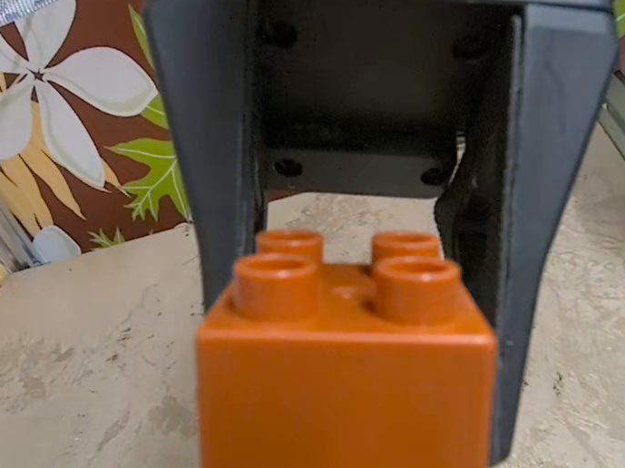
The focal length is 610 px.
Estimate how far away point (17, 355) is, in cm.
61.6
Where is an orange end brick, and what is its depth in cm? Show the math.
Location: (346, 362)
Endpoints: (198, 376), (493, 382)
Apparent span = sqrt((493 - 198)^2 + (382 - 376)^2) = 295 px
Physical span ≈ 3.1 cm
Distance from the camera = focal length * physical span / apparent span = 610 * 3.1 / 295 = 6.4 cm
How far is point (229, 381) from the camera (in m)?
0.07
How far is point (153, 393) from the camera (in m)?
0.50
